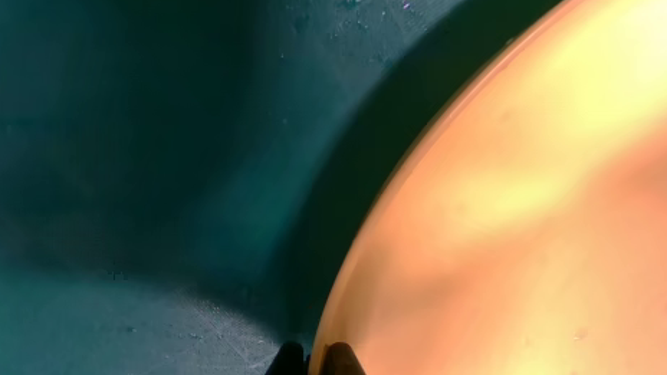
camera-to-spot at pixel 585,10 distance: 3.3 inches
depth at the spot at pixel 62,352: 3.6 inches
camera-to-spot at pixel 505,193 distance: 3.6 inches
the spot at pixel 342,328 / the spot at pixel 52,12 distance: 3.1 inches
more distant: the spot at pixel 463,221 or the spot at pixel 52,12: the spot at pixel 463,221
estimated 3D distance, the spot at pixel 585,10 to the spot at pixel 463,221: 1.7 inches
